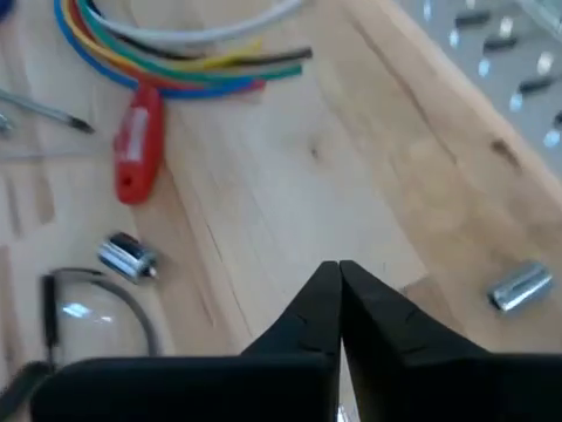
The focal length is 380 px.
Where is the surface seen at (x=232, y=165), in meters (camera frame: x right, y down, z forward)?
(-0.028, -0.027, 0.226)

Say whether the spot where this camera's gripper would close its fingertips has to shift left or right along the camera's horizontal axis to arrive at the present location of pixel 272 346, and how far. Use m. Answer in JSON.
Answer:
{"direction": "left", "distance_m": 0.018}

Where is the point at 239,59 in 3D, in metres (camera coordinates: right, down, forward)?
(-0.027, -0.099, 0.249)

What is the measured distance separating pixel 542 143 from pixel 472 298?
96 millimetres

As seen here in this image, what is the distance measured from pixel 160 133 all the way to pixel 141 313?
4.21 inches

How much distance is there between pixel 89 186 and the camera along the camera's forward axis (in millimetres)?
239

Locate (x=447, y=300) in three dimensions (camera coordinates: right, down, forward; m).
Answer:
(0.080, 0.043, 0.177)

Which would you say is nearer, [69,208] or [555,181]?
[555,181]

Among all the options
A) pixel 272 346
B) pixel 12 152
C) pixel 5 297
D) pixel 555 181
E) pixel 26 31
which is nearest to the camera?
pixel 272 346

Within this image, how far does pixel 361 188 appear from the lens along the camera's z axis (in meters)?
0.206

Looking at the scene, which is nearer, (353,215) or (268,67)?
(353,215)

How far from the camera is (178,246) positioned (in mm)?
213

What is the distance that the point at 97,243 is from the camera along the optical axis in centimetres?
22.4

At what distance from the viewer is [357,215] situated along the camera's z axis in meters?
0.201

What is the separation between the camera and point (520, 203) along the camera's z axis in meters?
0.187

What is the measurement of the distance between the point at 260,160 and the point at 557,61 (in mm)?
184

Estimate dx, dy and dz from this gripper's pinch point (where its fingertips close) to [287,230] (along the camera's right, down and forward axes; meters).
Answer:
(-0.013, -0.009, 0.097)

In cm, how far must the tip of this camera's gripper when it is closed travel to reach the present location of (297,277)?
8.9

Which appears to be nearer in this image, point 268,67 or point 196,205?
point 196,205

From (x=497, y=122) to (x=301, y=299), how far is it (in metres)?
0.186

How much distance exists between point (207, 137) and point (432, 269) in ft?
0.493

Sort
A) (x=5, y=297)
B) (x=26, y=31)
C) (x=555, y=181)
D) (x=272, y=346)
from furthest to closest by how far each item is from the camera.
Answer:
(x=26, y=31), (x=5, y=297), (x=555, y=181), (x=272, y=346)

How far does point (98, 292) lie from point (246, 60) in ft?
0.545

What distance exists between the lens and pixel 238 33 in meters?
0.261

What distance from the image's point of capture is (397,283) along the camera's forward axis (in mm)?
185

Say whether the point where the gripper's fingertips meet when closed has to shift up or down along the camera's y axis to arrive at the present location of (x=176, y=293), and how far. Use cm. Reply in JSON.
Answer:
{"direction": "down", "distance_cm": 2.5}

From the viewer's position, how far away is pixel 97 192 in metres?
0.236
